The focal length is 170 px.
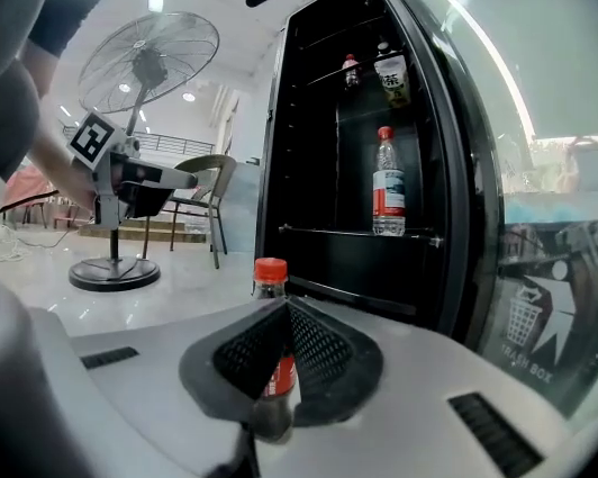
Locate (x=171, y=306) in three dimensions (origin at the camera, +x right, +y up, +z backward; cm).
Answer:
(-40.5, -23.0, -45.1)

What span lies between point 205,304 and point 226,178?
0.848 m

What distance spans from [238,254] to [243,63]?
3.374 m

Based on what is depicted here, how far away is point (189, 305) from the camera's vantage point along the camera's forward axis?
1.600 ft

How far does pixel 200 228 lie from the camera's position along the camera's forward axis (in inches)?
75.28

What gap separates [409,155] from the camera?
0.428 m

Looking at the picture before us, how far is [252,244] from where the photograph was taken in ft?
5.324

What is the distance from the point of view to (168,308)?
0.433 m

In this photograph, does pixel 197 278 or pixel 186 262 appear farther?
pixel 186 262

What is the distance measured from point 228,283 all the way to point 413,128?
0.934 meters

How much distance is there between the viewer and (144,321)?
0.339m

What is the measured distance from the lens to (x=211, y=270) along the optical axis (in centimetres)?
89.6

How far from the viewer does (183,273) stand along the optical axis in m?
0.762

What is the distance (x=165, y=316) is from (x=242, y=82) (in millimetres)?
3771

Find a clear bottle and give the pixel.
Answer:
(387, 186)

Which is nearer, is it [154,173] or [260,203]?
[154,173]

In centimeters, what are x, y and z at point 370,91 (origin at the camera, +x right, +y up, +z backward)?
(27.3, 52.6, -45.7)

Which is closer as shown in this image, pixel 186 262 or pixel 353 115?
pixel 353 115
